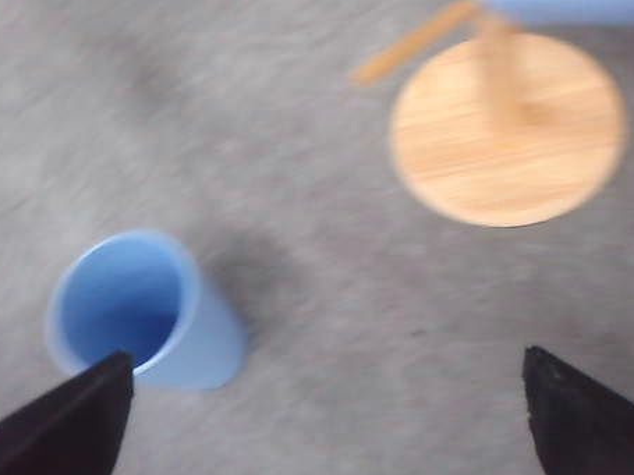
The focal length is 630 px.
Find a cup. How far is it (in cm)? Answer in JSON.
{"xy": [137, 297], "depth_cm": 38.2}
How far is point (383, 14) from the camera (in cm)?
51.0
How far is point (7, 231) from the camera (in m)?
0.519
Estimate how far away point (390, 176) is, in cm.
44.6
